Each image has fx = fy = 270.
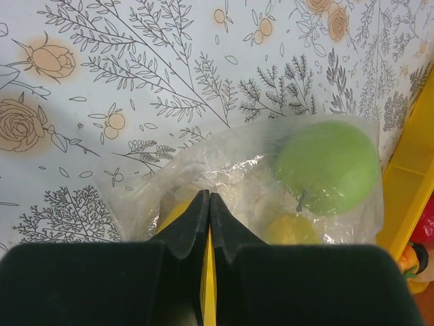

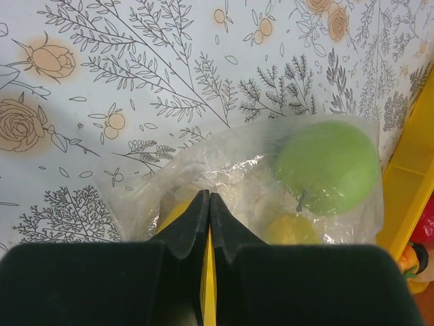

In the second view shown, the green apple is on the right.
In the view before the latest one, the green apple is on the right.
